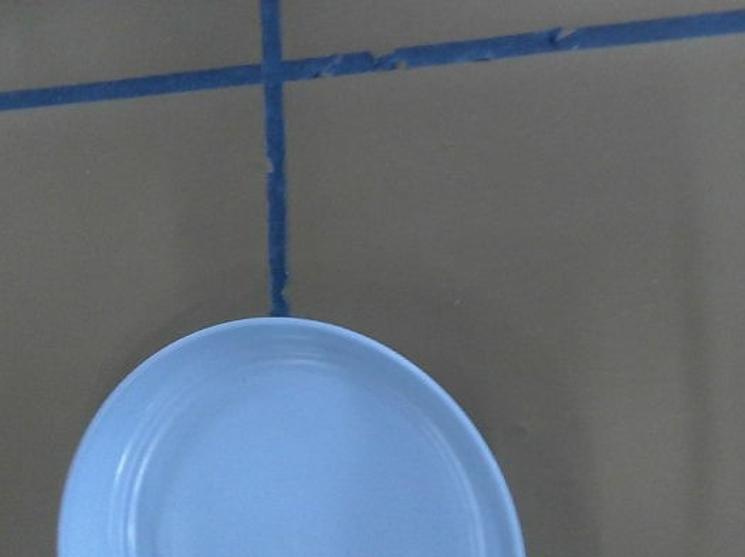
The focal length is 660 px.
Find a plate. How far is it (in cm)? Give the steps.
Pixel: (277, 459)
Endpoints: (74, 459), (494, 459)
Span in pixels = 494 − 74 = 420 px
Real span ≈ 18.4 cm
Distance = focal length × real span / span in pixels = 660 × 18.4 / 420 = 28.9 cm
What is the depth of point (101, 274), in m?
0.32
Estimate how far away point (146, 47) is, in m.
0.32
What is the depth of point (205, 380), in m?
0.29
